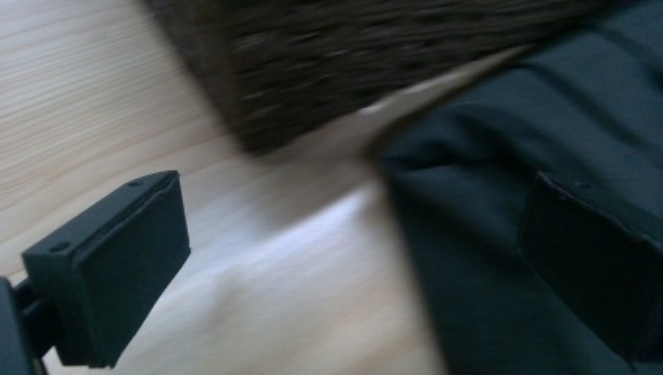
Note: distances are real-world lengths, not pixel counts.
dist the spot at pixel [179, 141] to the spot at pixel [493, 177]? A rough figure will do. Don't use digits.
Fifteen centimetres
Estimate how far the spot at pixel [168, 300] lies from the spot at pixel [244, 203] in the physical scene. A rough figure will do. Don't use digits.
Five centimetres
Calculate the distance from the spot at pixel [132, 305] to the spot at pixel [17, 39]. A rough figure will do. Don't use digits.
Eighteen centimetres
